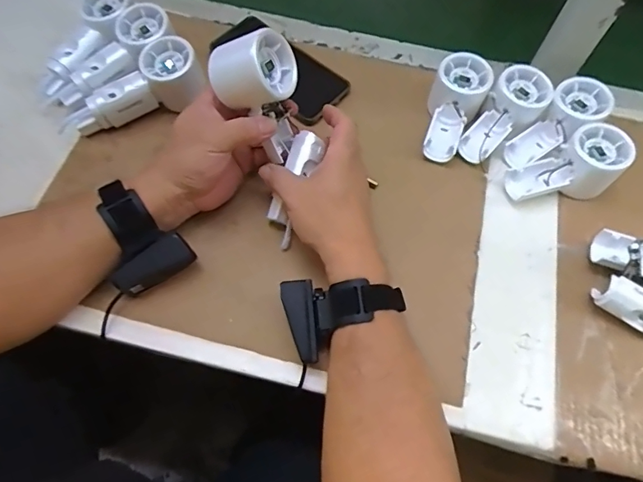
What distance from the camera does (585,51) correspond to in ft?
1.58

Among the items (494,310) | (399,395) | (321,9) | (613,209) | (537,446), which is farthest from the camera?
(321,9)

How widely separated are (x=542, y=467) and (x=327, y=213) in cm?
54.8

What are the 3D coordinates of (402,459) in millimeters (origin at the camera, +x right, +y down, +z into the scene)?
(54, 147, 299)

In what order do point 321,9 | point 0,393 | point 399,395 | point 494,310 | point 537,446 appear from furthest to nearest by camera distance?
point 321,9
point 0,393
point 494,310
point 537,446
point 399,395

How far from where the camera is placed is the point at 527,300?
16.98 inches

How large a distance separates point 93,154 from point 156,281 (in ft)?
0.59

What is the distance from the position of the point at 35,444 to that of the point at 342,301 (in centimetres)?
48.7

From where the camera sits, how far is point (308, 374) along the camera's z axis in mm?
395

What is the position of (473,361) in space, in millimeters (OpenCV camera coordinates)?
(138, 110, 403)

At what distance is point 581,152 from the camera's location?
1.462ft

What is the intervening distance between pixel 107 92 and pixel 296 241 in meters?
0.26

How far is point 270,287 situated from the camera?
434mm

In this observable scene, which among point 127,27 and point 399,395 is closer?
point 399,395

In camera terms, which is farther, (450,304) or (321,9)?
(321,9)

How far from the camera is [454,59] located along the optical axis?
1.601 feet

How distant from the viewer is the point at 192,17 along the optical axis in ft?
1.90

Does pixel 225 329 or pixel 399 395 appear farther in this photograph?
pixel 225 329

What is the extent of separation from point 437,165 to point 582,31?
201 mm

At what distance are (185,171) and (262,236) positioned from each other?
0.10 meters

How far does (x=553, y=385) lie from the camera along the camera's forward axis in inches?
15.63

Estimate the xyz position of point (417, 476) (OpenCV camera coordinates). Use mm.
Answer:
(64, 155, 294)

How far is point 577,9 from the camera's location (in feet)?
1.53
